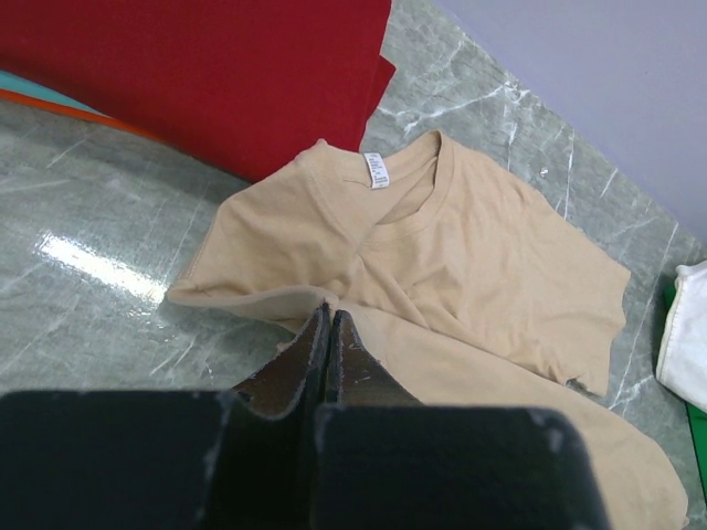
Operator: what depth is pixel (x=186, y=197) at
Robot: Somewhere near 12.6 inches.
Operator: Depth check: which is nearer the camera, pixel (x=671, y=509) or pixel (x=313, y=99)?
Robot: Pixel (x=313, y=99) is in front.
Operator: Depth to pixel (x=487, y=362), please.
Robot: 15.5 inches from the camera.
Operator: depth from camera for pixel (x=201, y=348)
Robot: Estimated at 12.2 inches.
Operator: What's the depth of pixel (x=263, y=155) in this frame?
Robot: Looks like 11.0 inches.
